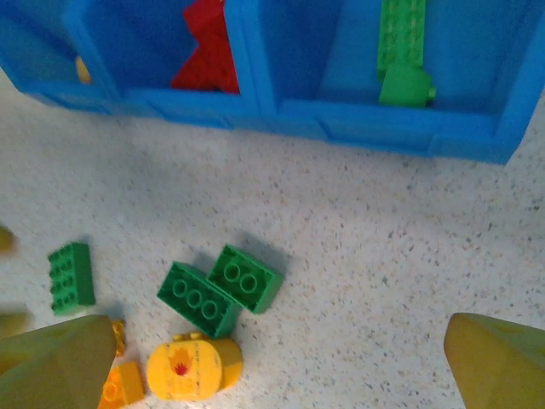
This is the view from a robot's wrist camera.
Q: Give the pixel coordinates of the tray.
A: (281, 111)
